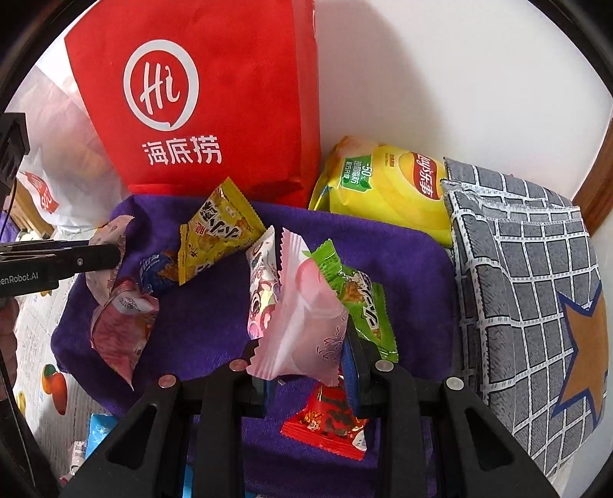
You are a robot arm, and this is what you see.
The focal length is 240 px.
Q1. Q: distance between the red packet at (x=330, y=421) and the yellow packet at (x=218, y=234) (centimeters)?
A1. Best guess: 15.5 cm.

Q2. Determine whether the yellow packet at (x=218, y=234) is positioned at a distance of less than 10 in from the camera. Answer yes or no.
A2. yes

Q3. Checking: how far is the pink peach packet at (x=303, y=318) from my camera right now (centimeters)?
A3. The camera is 8.3 cm from the pink peach packet at (x=303, y=318).

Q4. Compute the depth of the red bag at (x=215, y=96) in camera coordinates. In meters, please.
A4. Its depth is about 0.122 m.

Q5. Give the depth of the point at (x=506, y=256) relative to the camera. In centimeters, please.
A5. Roughly 16.8 cm.

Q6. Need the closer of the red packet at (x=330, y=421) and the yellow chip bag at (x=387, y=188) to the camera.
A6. The red packet, it seems.

